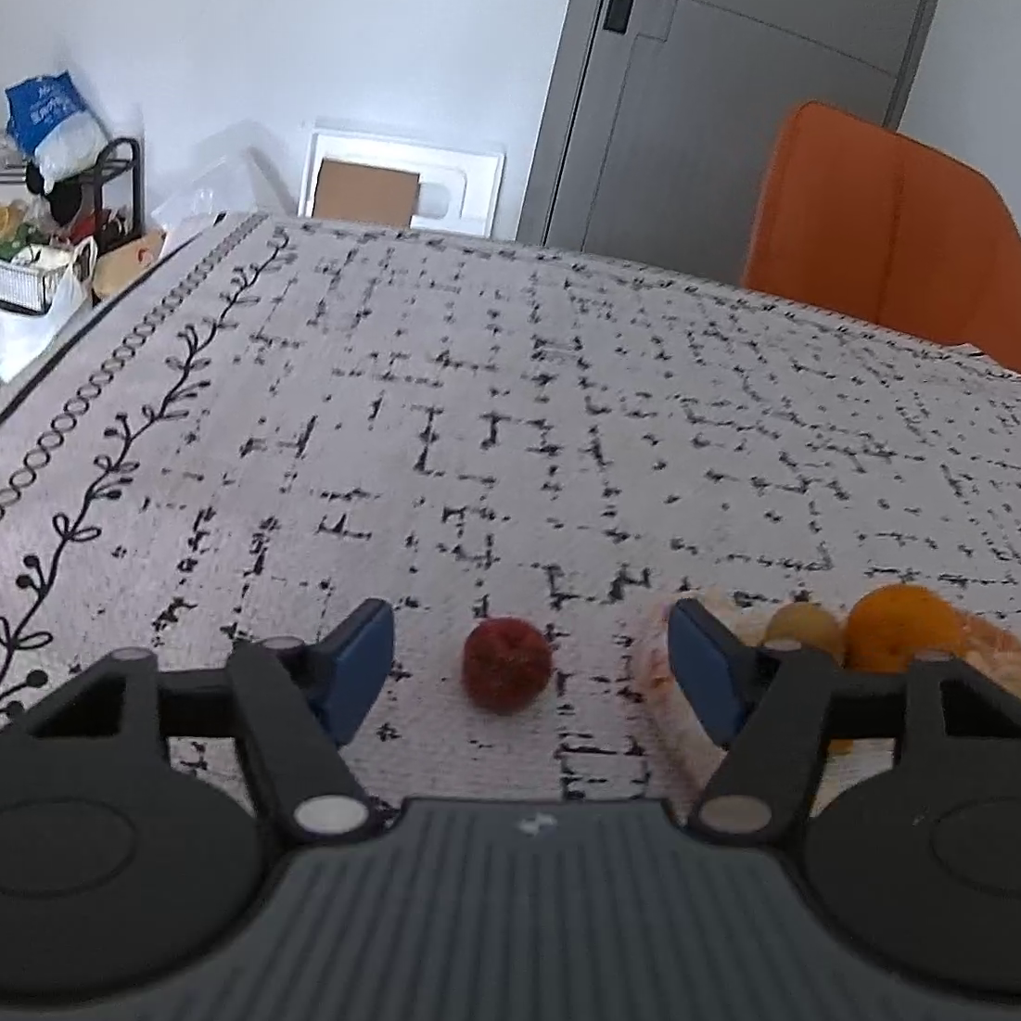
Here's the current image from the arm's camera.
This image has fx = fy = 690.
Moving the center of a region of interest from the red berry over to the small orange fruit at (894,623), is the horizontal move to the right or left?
right
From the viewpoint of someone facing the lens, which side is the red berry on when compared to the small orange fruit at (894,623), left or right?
right
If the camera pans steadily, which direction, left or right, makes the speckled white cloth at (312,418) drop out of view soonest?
right
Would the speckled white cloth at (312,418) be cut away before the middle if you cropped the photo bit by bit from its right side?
no
